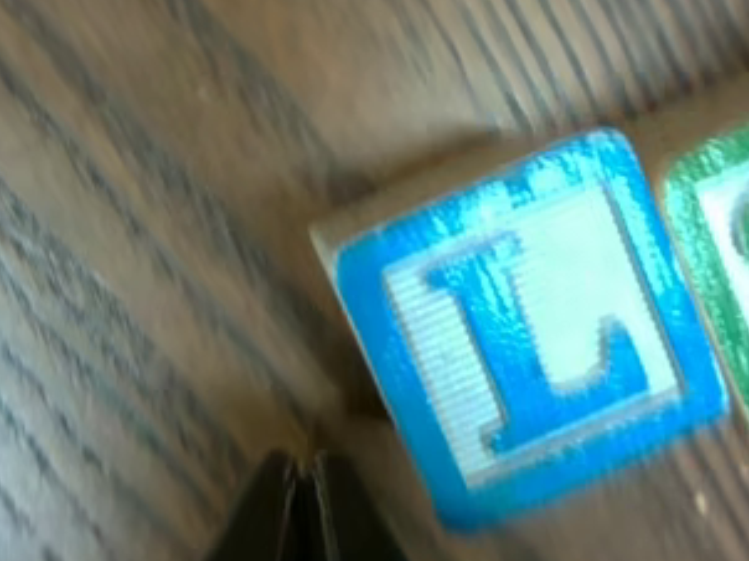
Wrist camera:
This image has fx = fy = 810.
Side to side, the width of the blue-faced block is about 2.9 centimetres.
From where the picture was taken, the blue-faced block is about 7.3 centimetres away.
